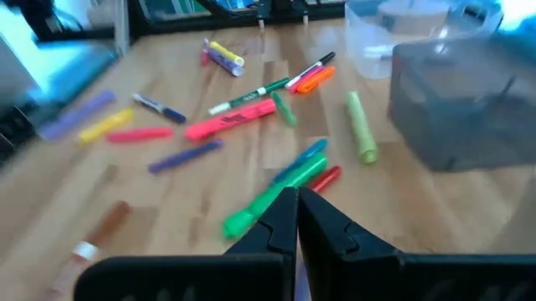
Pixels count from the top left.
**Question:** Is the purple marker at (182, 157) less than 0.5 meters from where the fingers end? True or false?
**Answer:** True.

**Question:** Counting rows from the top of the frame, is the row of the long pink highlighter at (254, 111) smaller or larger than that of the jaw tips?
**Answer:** Smaller.

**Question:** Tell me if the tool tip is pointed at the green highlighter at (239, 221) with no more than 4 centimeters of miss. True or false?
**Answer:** False.

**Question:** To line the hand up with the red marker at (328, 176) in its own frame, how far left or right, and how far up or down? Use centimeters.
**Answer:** Right: 4.3 centimeters, then down: 6.1 centimeters.

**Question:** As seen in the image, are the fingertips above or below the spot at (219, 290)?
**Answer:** Above.

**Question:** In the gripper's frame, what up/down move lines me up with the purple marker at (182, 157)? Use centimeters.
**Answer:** Down: 6.1 centimeters.

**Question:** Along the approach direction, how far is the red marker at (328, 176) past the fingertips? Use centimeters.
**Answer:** 14.5 centimeters.

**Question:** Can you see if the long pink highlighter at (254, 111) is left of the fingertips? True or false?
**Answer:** True.

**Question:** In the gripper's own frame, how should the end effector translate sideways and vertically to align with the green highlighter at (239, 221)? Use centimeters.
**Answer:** Left: 4.0 centimeters, then down: 8.1 centimeters.

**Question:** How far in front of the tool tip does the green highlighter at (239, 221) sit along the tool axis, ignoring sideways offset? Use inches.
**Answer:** 3.8 inches.

